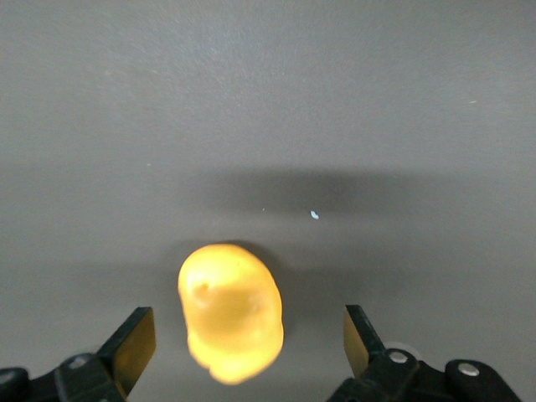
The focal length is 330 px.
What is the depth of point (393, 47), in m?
0.204
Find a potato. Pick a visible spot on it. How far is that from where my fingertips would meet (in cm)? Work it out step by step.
Where the fingertips would meet: at (250, 327), depth ≈ 16.4 cm
Potato: at (229, 312), depth ≈ 20.4 cm
Ahead = object depth − fingertip depth = 20.4 − 16.4 = 4.0 cm
Right of the fingertips ≈ -1.5 cm
Down from the fingertips ≈ 0.6 cm
Total distance = √(ahead² + right² + down²) = √(4.0² + (-1.5)² + 0.6²) = 4.3 cm
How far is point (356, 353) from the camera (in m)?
0.128
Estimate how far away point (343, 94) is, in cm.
21.1
